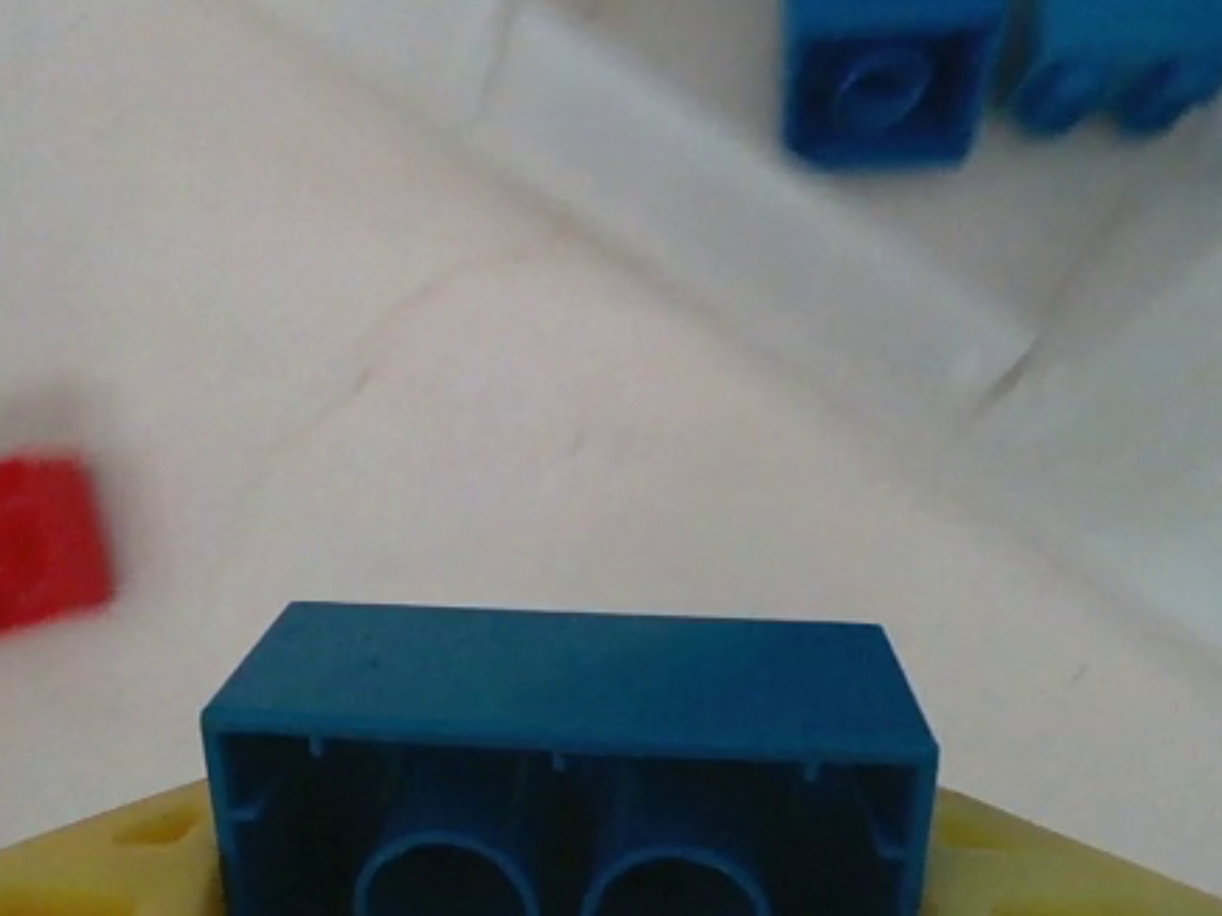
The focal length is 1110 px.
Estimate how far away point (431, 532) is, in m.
0.212
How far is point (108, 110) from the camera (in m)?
0.223
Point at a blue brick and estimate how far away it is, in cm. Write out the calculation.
Position in the image: (897, 23)
Edge pixels: (785, 53), (995, 53)
Span in pixels = 995 - 785 = 210 px
True span ≈ 3.2 cm
Depth = focal length * true span / span in pixels = 1110 * 3.2 / 210 = 16.9 cm
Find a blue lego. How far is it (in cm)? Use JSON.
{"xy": [566, 864], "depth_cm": 8.3}
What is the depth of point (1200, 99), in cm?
16.9
